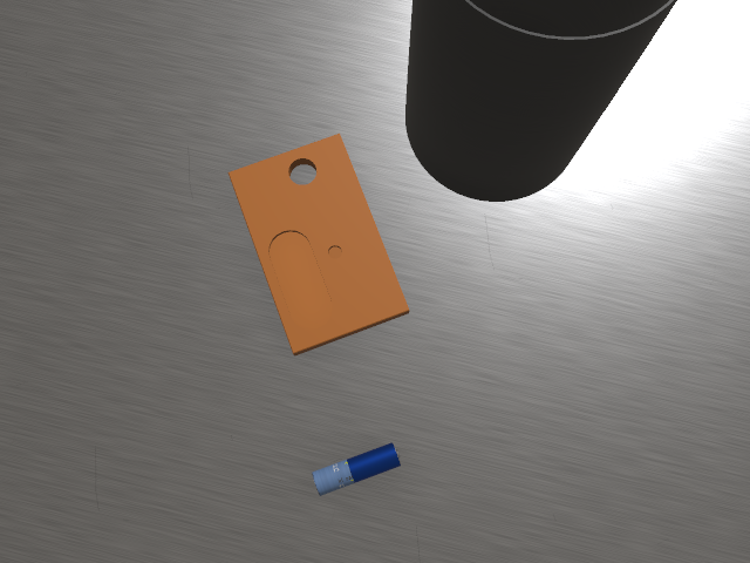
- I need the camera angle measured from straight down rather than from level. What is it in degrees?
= 13
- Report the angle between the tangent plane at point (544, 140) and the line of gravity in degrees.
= 1
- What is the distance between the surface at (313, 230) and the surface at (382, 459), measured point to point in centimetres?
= 14.4
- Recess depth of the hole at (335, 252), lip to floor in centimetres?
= 0.3
